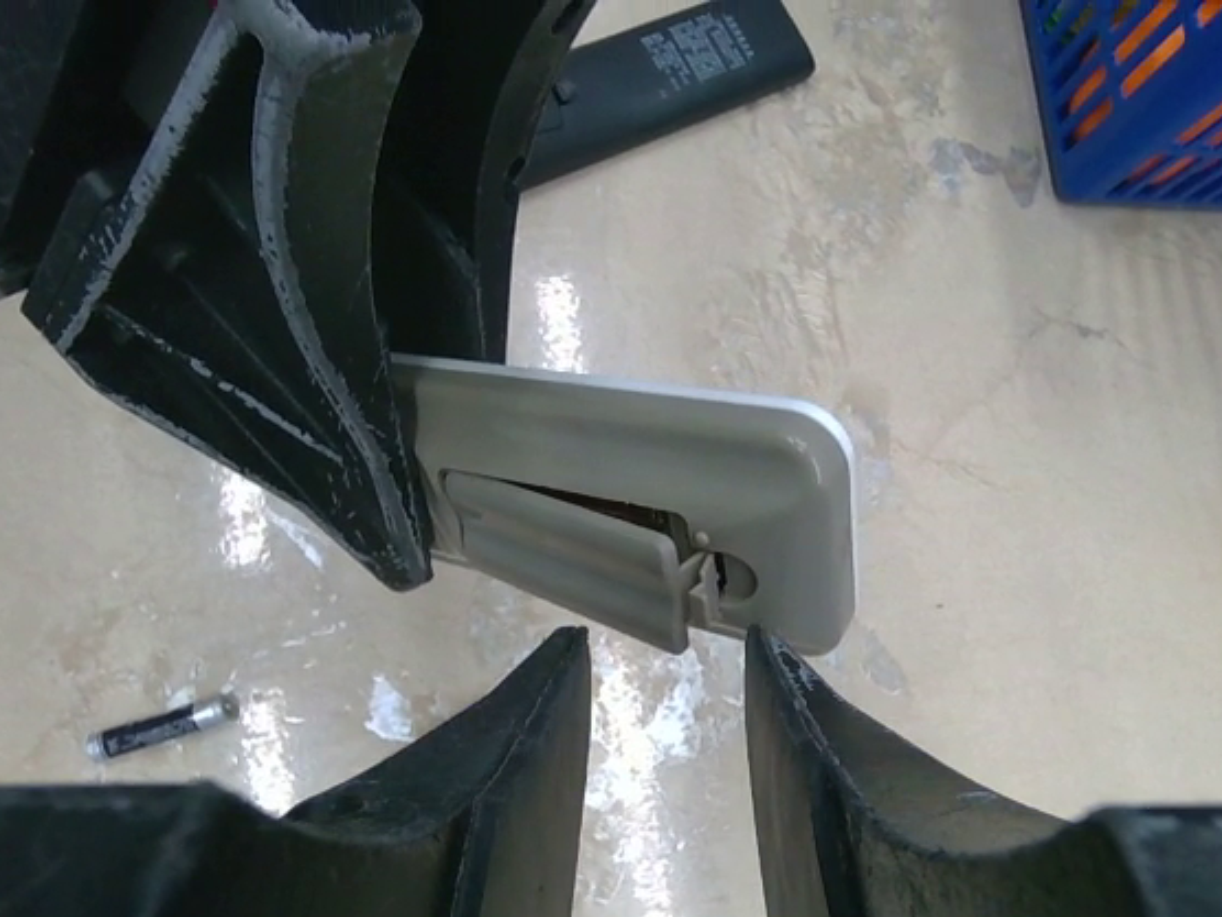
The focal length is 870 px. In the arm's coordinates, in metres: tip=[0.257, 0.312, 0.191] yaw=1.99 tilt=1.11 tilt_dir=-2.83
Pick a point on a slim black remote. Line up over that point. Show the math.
Slim black remote: at (669, 67)
Going straight down, the gripper lands at: (657, 649)
Gap right in the image ~ 0.031 m
Gap up in the image ~ 0.257 m
Image right, in the arm's axes = (cos(yaw), sin(yaw)) = (cos(1.99), sin(1.99)) = (-0.407, 0.913)
Image up, in the arm's axes = (-sin(yaw), cos(yaw)) = (-0.913, -0.407)
Move = gap right * image right + gap up * image up = 0.031 * (-0.407, 0.913) + 0.257 * (-0.913, -0.407) = (-0.247, -0.076) m
Goal = tip + move = (0.257, 0.312) + (-0.247, -0.076) = (0.010, 0.236) m
Distance to move = sqrt((-0.247)**2 + (-0.076)**2) = 0.258 m
Lined up before moving (within 0.02 m)? 0.258 >= 0.02, so no
